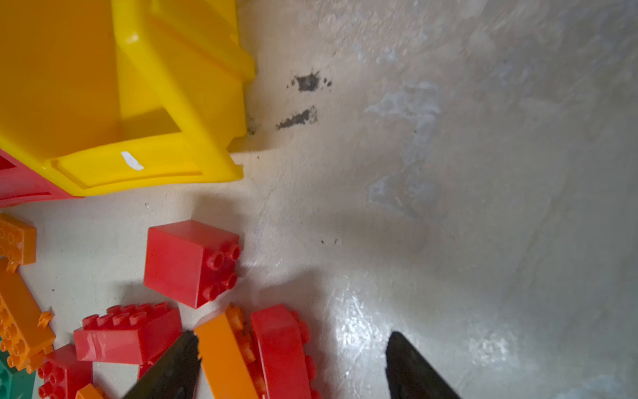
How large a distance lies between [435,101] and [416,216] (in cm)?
4.9

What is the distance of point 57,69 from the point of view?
14.2 centimetres

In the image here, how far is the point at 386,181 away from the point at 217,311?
0.12 metres

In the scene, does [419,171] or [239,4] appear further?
[239,4]

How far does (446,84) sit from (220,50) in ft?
0.33

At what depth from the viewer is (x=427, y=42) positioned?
124mm

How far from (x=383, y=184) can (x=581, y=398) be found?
0.11m

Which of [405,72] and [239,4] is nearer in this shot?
[405,72]

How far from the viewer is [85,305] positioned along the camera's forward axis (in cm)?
20.7

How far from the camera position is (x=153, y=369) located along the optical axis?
0.230 feet

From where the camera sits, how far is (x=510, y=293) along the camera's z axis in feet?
0.40

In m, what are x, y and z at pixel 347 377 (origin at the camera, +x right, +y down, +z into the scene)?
(0.014, 0.088, 0.143)

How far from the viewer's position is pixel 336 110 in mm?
137

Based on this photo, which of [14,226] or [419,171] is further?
[14,226]

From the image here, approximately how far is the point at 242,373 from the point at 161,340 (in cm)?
6.9

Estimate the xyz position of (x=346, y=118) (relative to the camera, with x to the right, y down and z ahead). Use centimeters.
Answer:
(1.3, -3.8, 13.6)

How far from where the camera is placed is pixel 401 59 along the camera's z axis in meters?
0.13

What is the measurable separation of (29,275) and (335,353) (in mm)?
304

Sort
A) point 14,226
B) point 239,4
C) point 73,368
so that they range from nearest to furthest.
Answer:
point 239,4, point 73,368, point 14,226

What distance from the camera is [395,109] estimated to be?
0.13 m

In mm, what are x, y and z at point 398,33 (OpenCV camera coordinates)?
(36, -71, 127)

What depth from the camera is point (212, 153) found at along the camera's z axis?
115 mm

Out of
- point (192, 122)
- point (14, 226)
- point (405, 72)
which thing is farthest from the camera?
point (14, 226)
